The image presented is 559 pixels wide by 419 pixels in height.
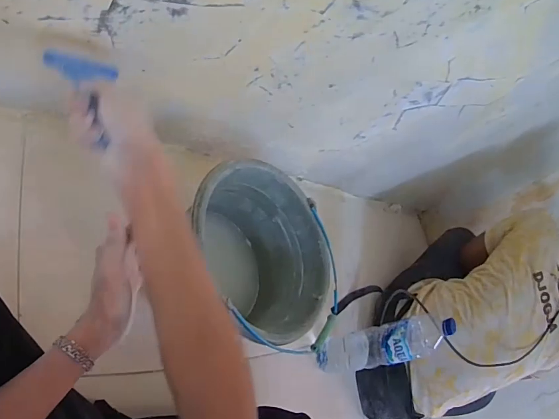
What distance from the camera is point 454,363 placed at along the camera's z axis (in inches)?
33.67

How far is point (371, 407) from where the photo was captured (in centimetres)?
94.0

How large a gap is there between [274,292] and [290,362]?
0.243 m

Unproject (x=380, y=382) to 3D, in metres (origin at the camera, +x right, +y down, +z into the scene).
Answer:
(0.277, 0.415, 0.928)

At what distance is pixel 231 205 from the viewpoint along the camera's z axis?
695mm

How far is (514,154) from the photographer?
1157mm

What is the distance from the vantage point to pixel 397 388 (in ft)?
3.009

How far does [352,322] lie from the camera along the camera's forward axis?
3.210 feet

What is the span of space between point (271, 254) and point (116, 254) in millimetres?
410

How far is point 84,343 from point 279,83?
49.5 cm

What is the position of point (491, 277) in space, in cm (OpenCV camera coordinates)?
(53.4, 16.8, 89.4)

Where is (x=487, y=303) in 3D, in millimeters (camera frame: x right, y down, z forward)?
(504, 219, 850)

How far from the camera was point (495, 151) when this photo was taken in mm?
1112

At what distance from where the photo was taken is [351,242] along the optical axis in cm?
115.8

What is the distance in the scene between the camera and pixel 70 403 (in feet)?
1.288
